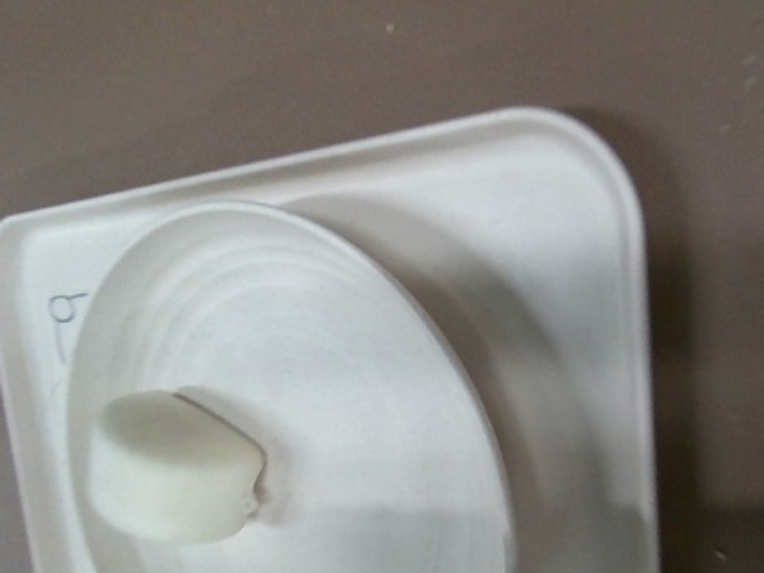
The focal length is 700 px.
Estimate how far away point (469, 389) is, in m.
0.205
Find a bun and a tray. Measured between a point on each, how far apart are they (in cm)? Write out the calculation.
Bun: at (174, 464), depth: about 22.7 cm
Tray: at (594, 292), depth: about 18.4 cm
Offset in the image plane: about 14.1 cm
Depth offset = 22.7 - 18.4 = 4.3 cm
Straight-line distance = sqrt(offset in the image plane^2 + depth offset^2) = sqrt(14.1^2 + 4.3^2) = 14.7 cm
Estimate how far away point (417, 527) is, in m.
0.224
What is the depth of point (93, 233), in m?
0.288
